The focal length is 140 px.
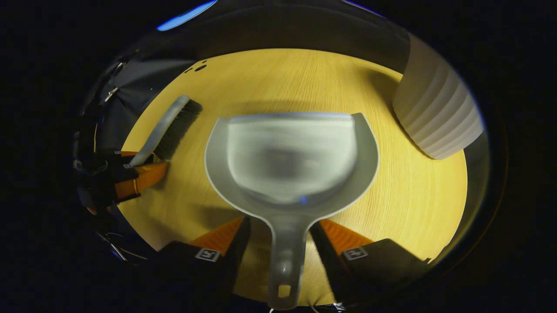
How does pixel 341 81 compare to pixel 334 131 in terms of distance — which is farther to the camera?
pixel 341 81

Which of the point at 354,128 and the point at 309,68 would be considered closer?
the point at 354,128

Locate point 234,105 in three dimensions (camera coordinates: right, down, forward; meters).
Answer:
(-0.082, -0.112, 0.225)

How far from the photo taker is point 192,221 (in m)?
0.16

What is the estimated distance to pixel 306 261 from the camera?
122mm

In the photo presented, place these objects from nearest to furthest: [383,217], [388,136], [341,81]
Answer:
[383,217] < [388,136] < [341,81]

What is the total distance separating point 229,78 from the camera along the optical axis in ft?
0.88

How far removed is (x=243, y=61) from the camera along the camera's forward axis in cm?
30.2

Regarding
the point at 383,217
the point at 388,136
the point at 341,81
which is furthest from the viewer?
the point at 341,81

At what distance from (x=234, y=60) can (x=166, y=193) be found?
450mm

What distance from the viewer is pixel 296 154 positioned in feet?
0.54

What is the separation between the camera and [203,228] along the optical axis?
15.2 centimetres

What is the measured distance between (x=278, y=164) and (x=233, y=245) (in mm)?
111

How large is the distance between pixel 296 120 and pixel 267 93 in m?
0.11

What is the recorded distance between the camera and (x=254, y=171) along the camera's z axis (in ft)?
0.53

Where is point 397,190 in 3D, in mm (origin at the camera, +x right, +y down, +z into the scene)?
(165, 48, 139)

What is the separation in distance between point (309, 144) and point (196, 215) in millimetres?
193

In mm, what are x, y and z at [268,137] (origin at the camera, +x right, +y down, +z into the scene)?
(-14, -32, 171)

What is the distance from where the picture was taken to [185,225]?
15.4 cm

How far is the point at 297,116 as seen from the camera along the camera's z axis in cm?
16.3

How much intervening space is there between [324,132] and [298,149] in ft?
0.14

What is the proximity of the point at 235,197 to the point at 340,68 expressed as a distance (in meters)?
0.38
